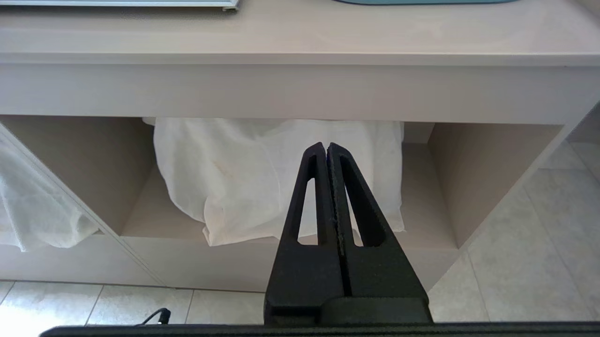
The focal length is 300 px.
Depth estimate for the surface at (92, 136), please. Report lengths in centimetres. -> 65.1 cm
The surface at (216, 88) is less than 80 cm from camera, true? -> Yes
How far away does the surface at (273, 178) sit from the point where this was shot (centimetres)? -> 64.4 cm
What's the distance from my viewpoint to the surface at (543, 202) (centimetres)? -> 121.2 cm
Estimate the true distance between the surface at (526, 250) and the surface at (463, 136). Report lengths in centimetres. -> 72.7 cm
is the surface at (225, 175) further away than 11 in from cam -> Yes
